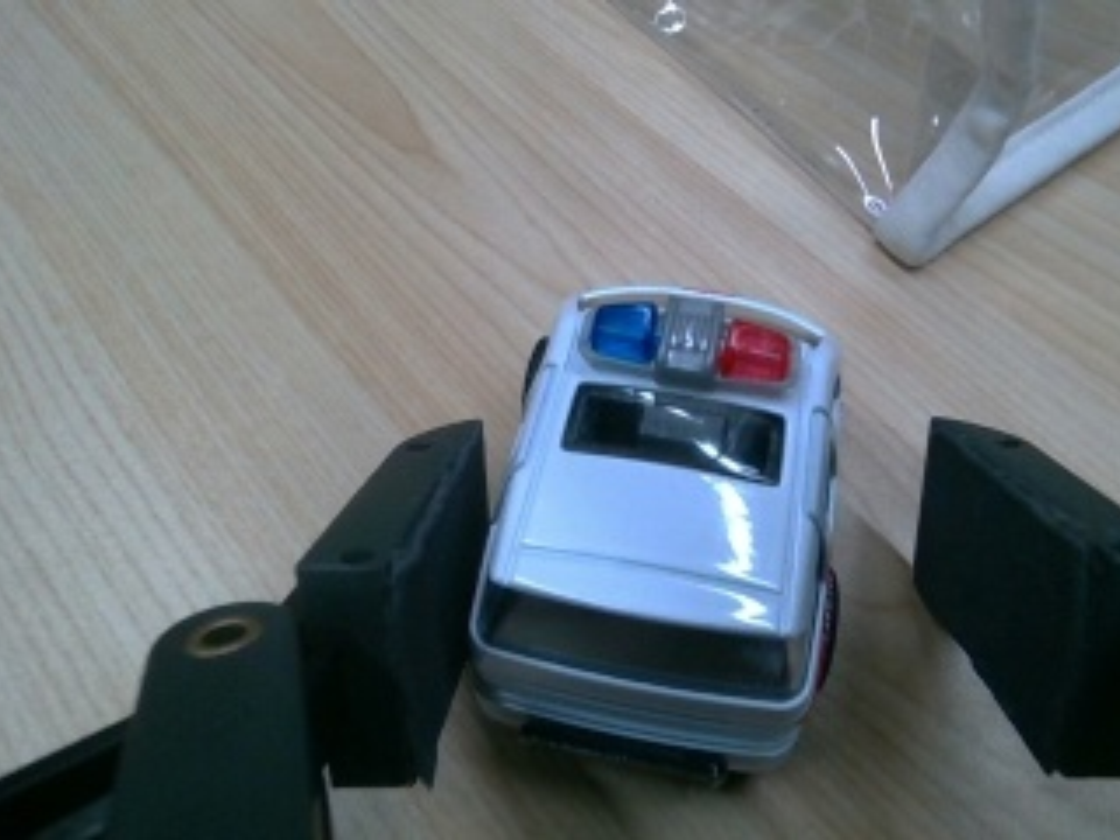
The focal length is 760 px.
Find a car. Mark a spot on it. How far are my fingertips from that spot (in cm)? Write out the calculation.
Where the fingertips would meet: pixel (702, 478), depth ≈ 11.2 cm
Car: pixel (656, 614), depth ≈ 7.7 cm
Ahead = object depth − fingertip depth = 7.7 − 11.2 = -3.5 cm
Right of the fingertips ≈ -0.7 cm
Down from the fingertips ≈ 1.1 cm
Straight-line distance = √(ahead² + right² + down²) = √((-3.5)² + (-0.7)² + 1.1²) = 3.7 cm
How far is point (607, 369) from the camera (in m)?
0.08
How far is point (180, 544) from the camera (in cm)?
10.9
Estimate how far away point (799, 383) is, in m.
0.08
